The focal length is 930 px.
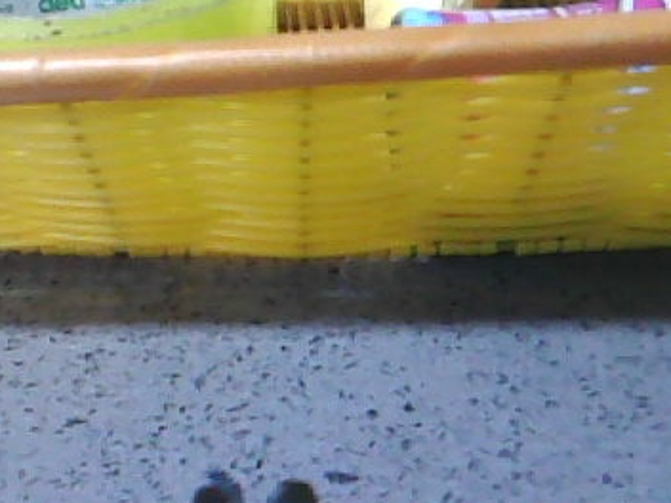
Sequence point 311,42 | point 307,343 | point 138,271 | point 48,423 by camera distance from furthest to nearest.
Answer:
point 138,271, point 307,343, point 48,423, point 311,42

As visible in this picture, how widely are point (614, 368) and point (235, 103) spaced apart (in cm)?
9.6

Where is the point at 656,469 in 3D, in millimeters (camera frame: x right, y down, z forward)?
(58, 40, 176)

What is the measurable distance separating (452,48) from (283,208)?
56 millimetres

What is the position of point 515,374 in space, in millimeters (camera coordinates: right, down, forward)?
(37, 25, 196)

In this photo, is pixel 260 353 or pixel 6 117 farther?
pixel 260 353

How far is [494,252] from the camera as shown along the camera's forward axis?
221mm

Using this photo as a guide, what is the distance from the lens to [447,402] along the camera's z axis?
0.189m

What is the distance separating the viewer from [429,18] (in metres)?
0.212

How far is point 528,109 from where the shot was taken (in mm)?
169

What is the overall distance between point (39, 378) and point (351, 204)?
76 mm

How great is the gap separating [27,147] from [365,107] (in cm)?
6.4

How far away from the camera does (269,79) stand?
0.517ft

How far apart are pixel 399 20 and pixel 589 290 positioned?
2.95 inches

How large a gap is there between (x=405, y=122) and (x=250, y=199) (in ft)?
0.130

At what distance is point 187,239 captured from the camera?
0.210m

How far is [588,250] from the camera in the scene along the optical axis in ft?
0.758

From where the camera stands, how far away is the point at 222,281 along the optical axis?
0.222 meters

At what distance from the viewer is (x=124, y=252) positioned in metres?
0.219

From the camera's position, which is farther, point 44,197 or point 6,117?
point 44,197

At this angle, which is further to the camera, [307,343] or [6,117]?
[307,343]

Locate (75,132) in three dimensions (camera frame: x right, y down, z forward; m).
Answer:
(-0.048, -0.022, 0.170)

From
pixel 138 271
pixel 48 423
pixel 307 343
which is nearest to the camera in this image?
pixel 48 423
